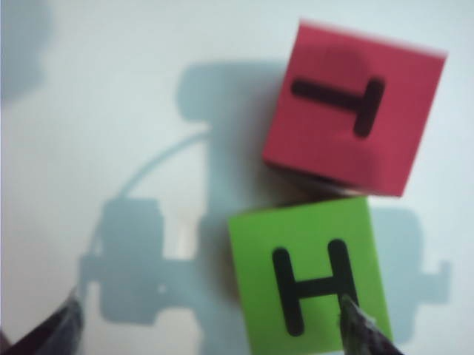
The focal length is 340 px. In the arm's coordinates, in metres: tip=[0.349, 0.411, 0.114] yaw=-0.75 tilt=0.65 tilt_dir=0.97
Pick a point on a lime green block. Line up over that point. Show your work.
Lime green block: pixel (304, 229)
Going straight down, the gripper lands at: (226, 284)
Offset right in the image ≈ 0.028 m
Offset up in the image ≈ 0.022 m
Image right, in the arm's axes = (cos(yaw), sin(yaw)) = (cos(-0.75), sin(-0.75)) = (0.732, -0.682)
Image up, in the arm's axes = (-sin(yaw), cos(yaw)) = (0.682, 0.732)
Move = offset right × image right + offset up × image up = 0.028 × (0.732, -0.682) + 0.022 × (0.682, 0.732) = (0.036, -0.003) m
New position = tip + move = (0.349, 0.411) + (0.036, -0.003) = (0.385, 0.408) m
Distance to move = √(0.036² + (-0.003)²) = 0.036 m
Lined up before the move (within 0.02 m)? 0.036 ≥ 0.02, so no
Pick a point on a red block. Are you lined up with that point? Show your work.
Red block: pixel (356, 97)
Going straight down, the gripper lands at: (226, 284)
Offset right in the image ≈ 0.045 m
Offset up in the image ≈ 0.066 m
Image right, in the arm's axes = (cos(yaw), sin(yaw)) = (cos(-0.75), sin(-0.75)) = (0.732, -0.682)
Image up, in the arm's axes = (-sin(yaw), cos(yaw)) = (0.682, 0.732)
Move = offset right × image right + offset up × image up = 0.045 × (0.732, -0.682) + 0.066 × (0.682, 0.732) = (0.078, 0.018) m
New position = tip + move = (0.349, 0.411) + (0.078, 0.018) = (0.427, 0.429) m
Distance to move = √(0.078² + 0.018²) = 0.080 m
Lined up (within 0.02 m)? 0.080 ≥ 0.02, so no
